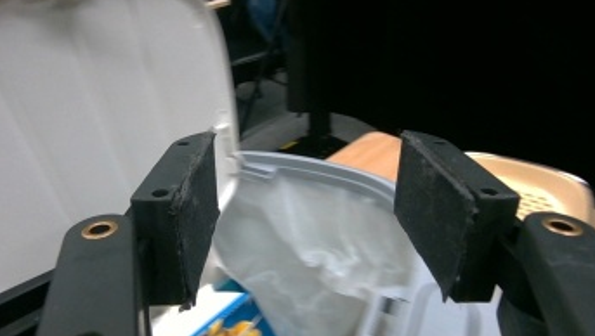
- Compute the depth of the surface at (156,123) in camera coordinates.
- ~18.9 centimetres
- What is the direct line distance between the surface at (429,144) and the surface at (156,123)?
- ~13.9 centimetres
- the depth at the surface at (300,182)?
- ~24.6 centimetres
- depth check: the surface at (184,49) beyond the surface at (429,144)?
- yes
